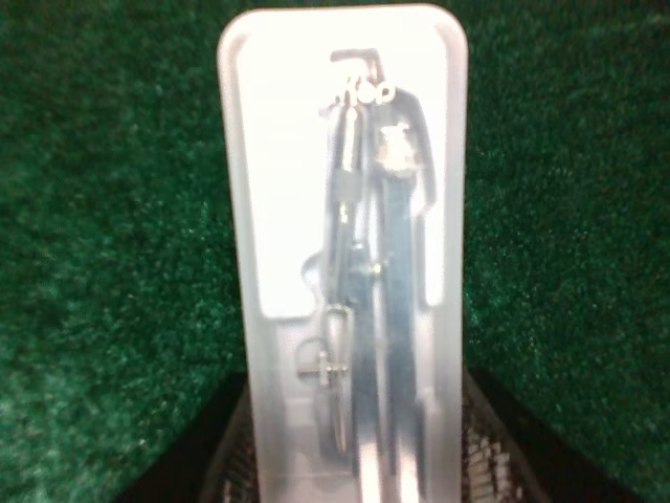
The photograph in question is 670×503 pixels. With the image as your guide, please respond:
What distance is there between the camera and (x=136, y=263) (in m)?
0.153

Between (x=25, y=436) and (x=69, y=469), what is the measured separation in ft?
0.044

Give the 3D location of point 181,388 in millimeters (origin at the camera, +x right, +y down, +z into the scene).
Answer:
(-39, 34, 160)

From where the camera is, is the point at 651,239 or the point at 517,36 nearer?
the point at 517,36

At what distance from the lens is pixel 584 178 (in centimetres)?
17.8

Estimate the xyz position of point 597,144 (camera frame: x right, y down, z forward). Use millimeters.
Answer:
(72, -30, 177)

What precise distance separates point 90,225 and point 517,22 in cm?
11.7

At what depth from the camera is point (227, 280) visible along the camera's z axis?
158 mm

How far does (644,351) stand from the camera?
192 mm

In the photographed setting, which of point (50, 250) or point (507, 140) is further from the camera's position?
point (507, 140)

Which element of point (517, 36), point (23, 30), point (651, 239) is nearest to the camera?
point (23, 30)

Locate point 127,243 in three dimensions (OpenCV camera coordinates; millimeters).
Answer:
(-50, -2, 151)

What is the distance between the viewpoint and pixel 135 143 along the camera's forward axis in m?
0.149

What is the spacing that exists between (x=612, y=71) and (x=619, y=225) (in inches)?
1.68

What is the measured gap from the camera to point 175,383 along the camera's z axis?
15.9 centimetres

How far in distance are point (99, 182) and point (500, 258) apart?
105 mm

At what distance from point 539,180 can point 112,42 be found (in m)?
0.114

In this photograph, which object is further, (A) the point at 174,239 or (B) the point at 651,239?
(B) the point at 651,239

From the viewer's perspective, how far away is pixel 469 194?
17.1 cm

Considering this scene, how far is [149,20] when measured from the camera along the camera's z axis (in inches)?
5.74

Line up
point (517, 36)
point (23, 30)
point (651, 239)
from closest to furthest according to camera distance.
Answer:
point (23, 30), point (517, 36), point (651, 239)

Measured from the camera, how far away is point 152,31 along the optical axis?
0.146 metres
